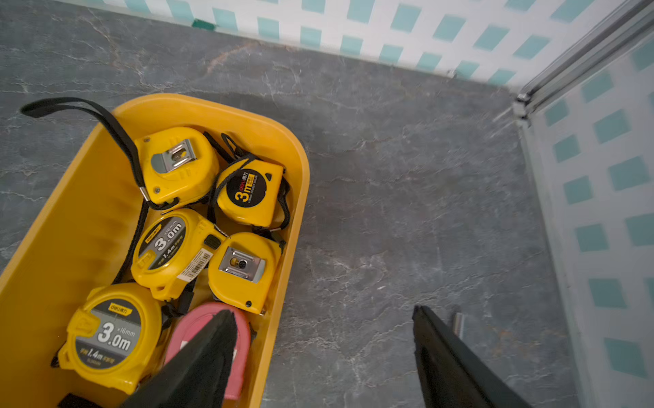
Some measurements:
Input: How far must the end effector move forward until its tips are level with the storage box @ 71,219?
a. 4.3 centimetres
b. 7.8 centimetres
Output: b
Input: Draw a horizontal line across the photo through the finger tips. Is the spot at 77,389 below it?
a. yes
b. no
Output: a
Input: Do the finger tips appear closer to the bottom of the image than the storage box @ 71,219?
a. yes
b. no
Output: a
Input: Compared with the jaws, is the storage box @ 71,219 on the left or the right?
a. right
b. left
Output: b
